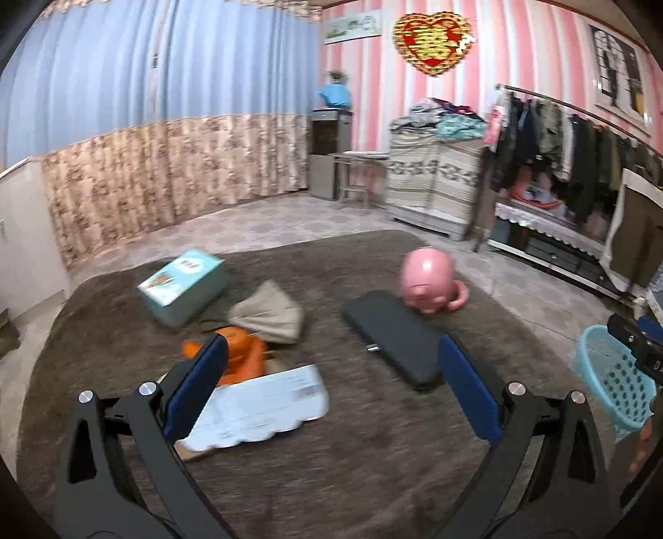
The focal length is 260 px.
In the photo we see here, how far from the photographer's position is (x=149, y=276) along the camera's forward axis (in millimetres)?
364

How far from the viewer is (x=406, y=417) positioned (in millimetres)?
200

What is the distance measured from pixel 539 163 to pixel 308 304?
1.984 metres

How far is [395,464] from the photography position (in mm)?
158

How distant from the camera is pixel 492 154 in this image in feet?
4.959

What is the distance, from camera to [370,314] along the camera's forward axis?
12.31 inches

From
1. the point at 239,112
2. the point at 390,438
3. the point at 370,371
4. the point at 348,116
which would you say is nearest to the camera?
the point at 390,438

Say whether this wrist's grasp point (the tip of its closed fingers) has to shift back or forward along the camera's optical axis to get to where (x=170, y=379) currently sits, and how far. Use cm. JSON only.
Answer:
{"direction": "back", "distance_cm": 6.3}

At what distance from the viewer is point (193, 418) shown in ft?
0.218

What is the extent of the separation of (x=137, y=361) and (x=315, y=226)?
190.2 cm

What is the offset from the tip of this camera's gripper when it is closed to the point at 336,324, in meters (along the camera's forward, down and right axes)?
(0.183, 0.040, 0.006)

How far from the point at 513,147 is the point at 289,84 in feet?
7.507

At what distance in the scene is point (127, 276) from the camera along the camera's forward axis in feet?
1.153

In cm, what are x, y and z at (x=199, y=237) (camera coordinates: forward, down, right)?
(179.3, -20.4, -102.0)

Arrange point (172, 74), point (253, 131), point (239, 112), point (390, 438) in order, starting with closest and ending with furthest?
point (390, 438) → point (172, 74) → point (239, 112) → point (253, 131)

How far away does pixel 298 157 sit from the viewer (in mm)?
2783

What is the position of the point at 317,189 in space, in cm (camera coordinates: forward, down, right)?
(286.7, -86.1, -16.3)

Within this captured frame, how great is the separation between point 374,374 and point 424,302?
123mm

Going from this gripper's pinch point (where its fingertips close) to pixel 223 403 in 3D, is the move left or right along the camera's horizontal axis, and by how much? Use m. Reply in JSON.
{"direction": "left", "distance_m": 0.091}

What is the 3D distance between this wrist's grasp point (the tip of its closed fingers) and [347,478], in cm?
13.6

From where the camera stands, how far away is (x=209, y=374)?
0.275 ft

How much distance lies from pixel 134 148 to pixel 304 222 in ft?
5.343

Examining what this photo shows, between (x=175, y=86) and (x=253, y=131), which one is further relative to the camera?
(x=253, y=131)

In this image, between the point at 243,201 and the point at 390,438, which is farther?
the point at 243,201

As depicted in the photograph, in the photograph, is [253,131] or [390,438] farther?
[253,131]

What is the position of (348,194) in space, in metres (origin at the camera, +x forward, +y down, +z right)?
(2.769, -0.774, 0.192)

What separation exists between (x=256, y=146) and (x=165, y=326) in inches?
99.53
